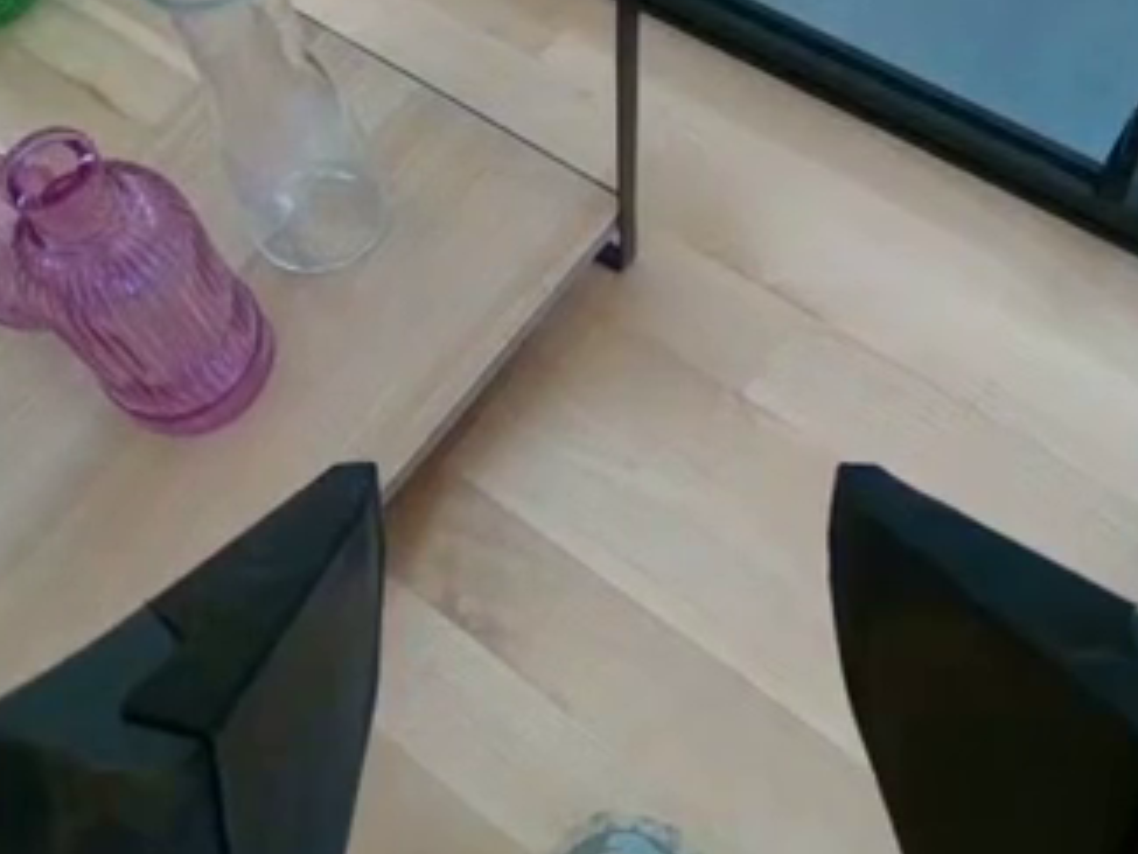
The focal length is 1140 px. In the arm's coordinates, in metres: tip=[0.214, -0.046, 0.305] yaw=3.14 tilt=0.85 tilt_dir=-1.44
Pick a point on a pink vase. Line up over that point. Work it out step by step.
Pink vase: pixel (148, 306)
Where the gripper would land: (675, 811)
Gap right in the picture ≈ -0.155 m
Gap up in the picture ≈ 0.142 m
Picture right, in the arm's axes = (cos(yaw), sin(yaw)) = (cos(3.14), sin(3.14)) = (-1.000, 0.002)
Picture up, in the arm's axes = (-sin(yaw), cos(yaw)) = (-0.002, -1.000)
Move = gap right × picture right + gap up × picture up = -0.155 × (-1.000, 0.002) + 0.142 × (-0.002, -1.000) = (0.155, -0.142) m
Goal = tip + move = (0.214, -0.046) + (0.155, -0.142) = (0.369, -0.188) m
Length of the move = √(0.155² + (-0.142)²) = 0.210 m
Lined up before moving (within 0.02 m)? 0.210 ≥ 0.02, so no
